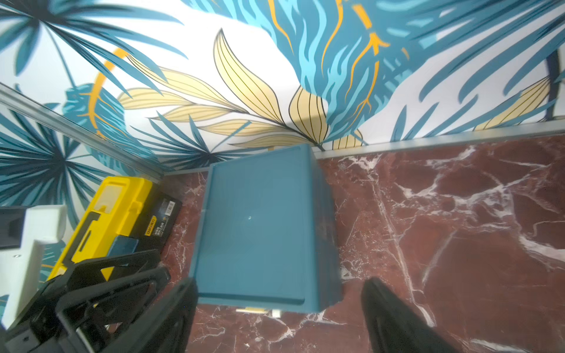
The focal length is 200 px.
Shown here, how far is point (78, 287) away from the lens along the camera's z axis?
0.679 feet

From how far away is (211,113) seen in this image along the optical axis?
0.485 meters

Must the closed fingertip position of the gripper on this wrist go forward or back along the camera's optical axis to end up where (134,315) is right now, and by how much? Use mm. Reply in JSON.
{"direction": "forward", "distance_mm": 93}

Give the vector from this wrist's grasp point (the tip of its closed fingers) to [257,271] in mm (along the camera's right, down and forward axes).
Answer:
(-26, 65, 156)

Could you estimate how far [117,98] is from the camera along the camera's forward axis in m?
0.475

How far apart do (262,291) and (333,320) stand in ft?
0.758

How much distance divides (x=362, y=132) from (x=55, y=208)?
525mm

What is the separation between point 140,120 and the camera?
540 millimetres

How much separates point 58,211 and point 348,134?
0.509 m

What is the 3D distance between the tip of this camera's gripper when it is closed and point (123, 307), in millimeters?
187

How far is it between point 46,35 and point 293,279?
0.574 m

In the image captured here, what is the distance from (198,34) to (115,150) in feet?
1.850

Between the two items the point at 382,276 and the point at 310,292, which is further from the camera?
the point at 382,276

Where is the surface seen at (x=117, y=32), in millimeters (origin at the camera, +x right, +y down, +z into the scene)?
(-275, -226, 339)

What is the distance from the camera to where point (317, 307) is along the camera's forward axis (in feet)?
0.686

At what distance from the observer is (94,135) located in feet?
2.041

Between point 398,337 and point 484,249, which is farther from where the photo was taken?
point 484,249

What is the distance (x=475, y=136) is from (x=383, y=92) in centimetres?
23.0

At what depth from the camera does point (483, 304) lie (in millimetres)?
314

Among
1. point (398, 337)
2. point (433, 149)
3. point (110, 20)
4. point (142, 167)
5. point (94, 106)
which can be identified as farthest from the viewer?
point (142, 167)

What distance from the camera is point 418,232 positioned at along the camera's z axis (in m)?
0.385

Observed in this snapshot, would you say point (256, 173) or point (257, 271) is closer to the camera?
point (257, 271)

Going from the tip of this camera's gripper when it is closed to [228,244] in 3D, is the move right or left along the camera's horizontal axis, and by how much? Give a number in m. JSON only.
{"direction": "left", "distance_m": 0.070}

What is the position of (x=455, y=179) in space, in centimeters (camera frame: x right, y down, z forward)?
(35.7, 1.1, 39.5)

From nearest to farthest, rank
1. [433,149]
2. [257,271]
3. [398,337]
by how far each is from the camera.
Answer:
[398,337] → [257,271] → [433,149]

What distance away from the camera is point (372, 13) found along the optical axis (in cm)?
27.8

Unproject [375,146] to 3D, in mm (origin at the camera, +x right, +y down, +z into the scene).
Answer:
(246, -65, 498)
